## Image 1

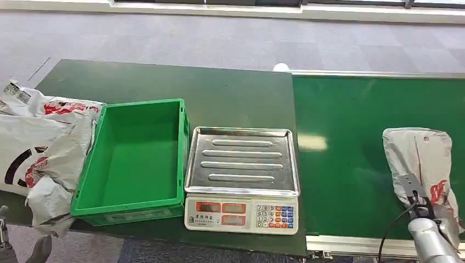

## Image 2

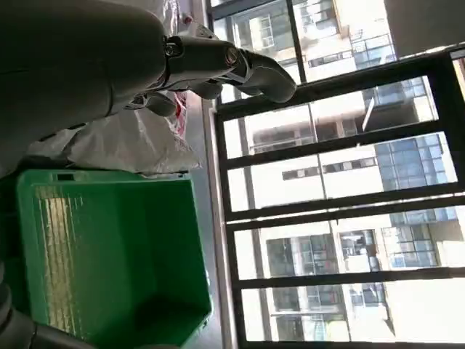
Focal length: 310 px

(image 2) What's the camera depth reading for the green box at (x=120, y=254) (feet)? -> 1.8
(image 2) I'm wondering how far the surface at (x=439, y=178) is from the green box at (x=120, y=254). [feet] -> 10.4
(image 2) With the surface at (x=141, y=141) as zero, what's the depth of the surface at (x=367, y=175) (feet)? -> 8.8
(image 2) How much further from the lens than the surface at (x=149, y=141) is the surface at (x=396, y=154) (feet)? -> 8.5
